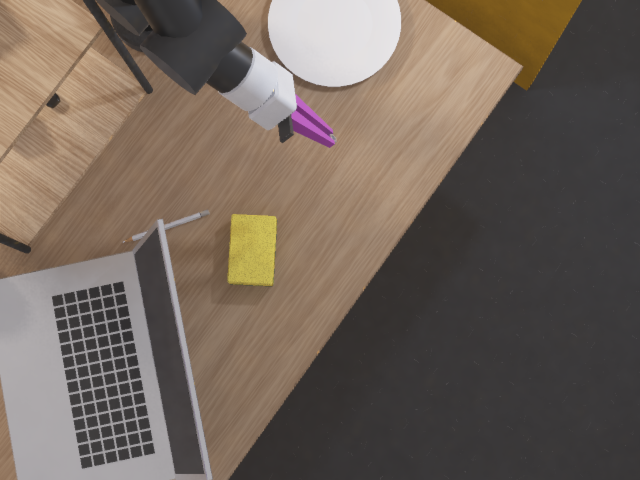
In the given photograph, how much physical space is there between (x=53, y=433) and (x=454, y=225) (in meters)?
1.006

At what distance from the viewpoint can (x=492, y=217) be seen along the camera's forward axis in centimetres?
228.0

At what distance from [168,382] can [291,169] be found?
0.381 meters

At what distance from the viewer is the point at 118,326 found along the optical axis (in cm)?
163.3

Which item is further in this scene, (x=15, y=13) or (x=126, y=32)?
(x=126, y=32)

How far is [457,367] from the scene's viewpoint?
2239mm

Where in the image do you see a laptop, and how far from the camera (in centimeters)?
[101,370], 162.5 centimeters

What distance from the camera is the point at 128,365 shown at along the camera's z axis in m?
1.624

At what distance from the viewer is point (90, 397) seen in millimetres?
1619

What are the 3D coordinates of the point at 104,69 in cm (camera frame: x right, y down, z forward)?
(-33.8, -26.7, 168.9)

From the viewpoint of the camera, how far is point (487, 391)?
87.83 inches

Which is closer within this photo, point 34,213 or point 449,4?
point 34,213

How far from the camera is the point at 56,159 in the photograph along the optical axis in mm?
1672

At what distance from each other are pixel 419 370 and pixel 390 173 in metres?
0.692

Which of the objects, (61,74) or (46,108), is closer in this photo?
(61,74)

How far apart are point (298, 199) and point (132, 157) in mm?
268

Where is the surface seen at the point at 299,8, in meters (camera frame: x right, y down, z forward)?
(-0.032, -0.365, 1.702)

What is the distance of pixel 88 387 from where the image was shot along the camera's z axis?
162.1 cm
